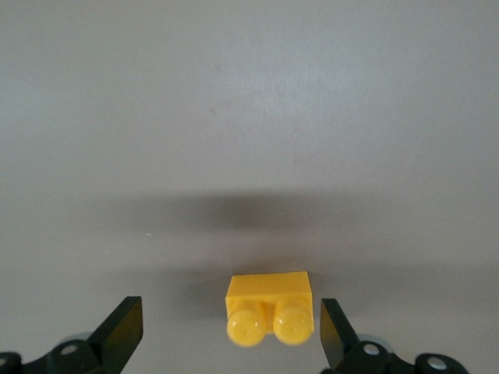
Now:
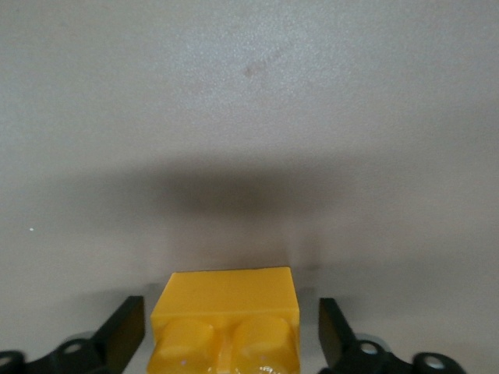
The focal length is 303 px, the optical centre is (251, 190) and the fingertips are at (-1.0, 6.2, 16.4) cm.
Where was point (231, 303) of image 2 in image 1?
[270, 292]
